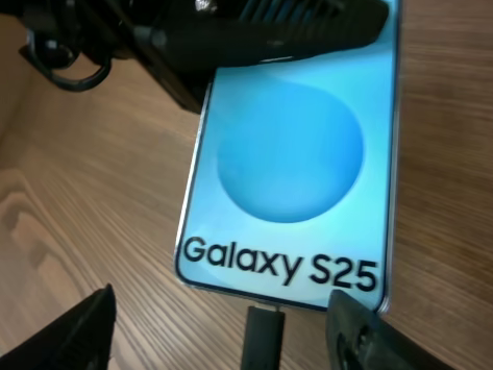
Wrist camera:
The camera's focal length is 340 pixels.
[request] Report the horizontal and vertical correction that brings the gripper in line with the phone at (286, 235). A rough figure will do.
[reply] 2 cm right, 1 cm up.
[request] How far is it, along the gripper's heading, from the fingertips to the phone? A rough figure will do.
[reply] 2 cm.
